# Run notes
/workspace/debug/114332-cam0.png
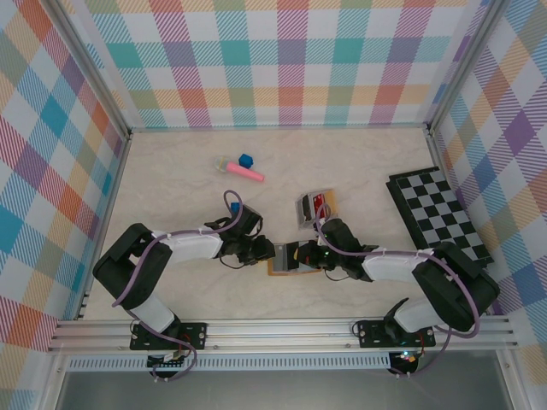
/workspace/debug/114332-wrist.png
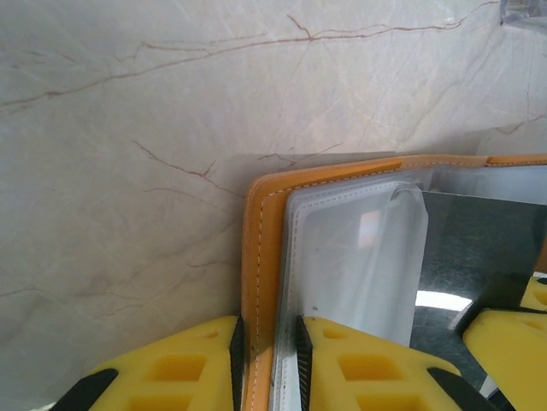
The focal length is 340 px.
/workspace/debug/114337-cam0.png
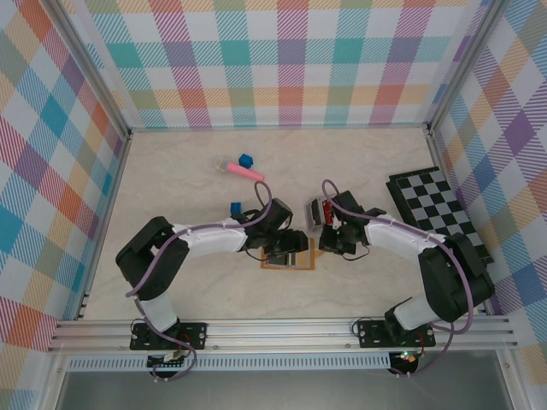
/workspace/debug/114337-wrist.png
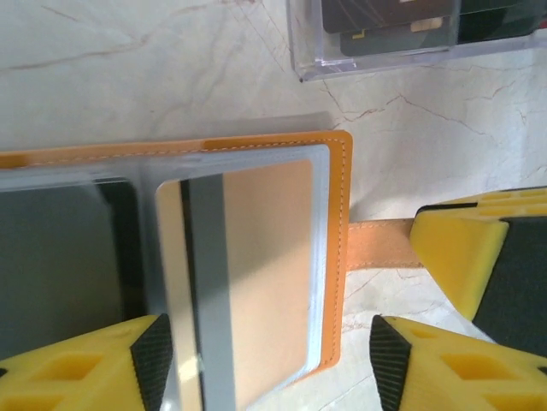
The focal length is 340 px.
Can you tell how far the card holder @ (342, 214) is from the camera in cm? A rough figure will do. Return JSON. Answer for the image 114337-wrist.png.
{"estimate_cm": 13}

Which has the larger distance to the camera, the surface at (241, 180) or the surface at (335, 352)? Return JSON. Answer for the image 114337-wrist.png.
{"estimate": "surface at (335, 352)"}

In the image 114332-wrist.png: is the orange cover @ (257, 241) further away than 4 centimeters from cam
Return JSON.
{"estimate": true}

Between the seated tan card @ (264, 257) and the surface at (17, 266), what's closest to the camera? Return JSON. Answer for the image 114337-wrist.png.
{"estimate": "surface at (17, 266)"}

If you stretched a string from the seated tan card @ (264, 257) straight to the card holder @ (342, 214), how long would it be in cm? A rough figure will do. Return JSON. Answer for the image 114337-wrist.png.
{"estimate_cm": 4}

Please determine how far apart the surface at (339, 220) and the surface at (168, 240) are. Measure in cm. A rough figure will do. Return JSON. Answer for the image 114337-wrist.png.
{"estimate_cm": 7}

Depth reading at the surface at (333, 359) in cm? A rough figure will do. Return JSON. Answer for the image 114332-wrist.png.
{"estimate_cm": 7}

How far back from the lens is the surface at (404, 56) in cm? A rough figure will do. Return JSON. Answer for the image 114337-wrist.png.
{"estimate_cm": 11}

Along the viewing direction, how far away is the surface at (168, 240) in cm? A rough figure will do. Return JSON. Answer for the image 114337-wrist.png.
{"estimate_cm": 9}

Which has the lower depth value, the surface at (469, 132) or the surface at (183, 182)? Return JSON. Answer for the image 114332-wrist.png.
{"estimate": "surface at (183, 182)"}

